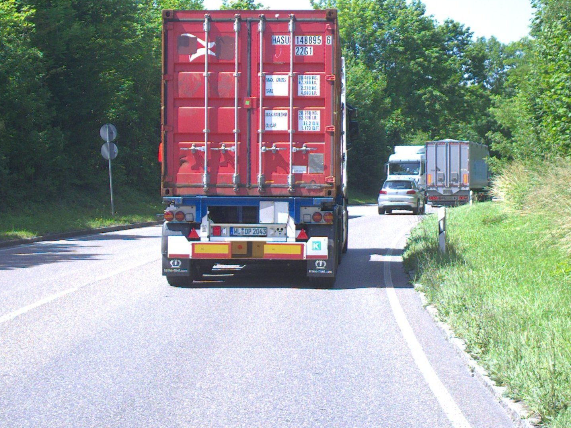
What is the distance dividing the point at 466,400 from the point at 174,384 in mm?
2011

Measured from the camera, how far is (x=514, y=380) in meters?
9.17

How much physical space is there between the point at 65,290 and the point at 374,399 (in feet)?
27.1

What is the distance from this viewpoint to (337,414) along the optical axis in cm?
841

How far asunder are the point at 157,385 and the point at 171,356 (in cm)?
154

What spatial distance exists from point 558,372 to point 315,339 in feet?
11.4

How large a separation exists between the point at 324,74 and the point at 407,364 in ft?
26.8

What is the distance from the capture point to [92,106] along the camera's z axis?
178 ft

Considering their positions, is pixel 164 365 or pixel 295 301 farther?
pixel 295 301

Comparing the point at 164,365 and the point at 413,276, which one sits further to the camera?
the point at 413,276

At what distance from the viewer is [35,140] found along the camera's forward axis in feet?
153

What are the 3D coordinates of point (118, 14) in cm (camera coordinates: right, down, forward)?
(-617, -733, 5034)

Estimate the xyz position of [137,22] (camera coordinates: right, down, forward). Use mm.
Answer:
(-6487, -8344, 59799)

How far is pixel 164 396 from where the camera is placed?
29.4 ft

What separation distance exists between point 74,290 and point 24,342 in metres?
5.16

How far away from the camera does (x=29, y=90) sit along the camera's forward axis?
45242 mm

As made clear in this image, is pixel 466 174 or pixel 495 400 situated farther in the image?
pixel 466 174

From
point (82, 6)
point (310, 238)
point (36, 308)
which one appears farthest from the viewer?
point (82, 6)

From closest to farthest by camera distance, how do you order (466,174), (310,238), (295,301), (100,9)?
(295,301) < (310,238) < (100,9) < (466,174)

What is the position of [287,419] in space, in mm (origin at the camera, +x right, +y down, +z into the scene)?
(13, 1216, 8143)

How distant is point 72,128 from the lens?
49.2 meters

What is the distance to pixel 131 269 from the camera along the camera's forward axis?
799 inches

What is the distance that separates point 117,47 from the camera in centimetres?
5432
